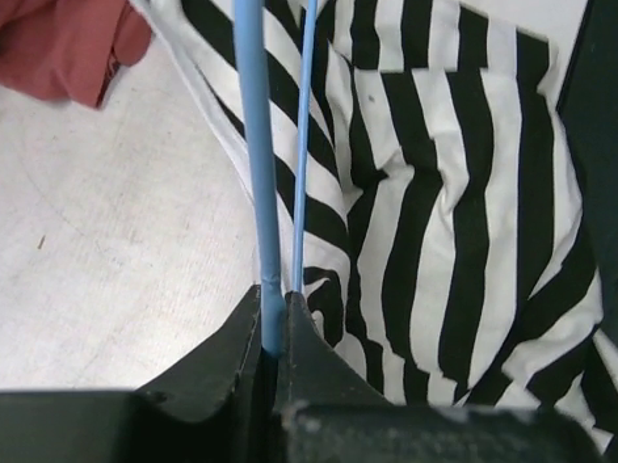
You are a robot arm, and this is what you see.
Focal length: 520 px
Question: How far off is pixel (38,340) from whoever took this picture?
Answer: ~396 millimetres.

Question: Next: pixel (96,306) or pixel (369,253), which is closer to the camera?
Answer: Pixel (369,253).

Question: So how far away from us is pixel (83,164) in this picture?
Answer: ~419 millimetres.

Question: camera to pixel (302,332) longer than camera to pixel (97,161)? (yes/no)
Answer: No.

Question: Depth estimate for pixel (184,131), please.
Answer: ~405 millimetres.

Question: What is the Euclidean distance between pixel (83,164) and pixel (96,306)?
Answer: ~118 millimetres.

Question: For the log: distance between pixel (38,340) and pixel (97,161)?
Answer: ~149 millimetres.

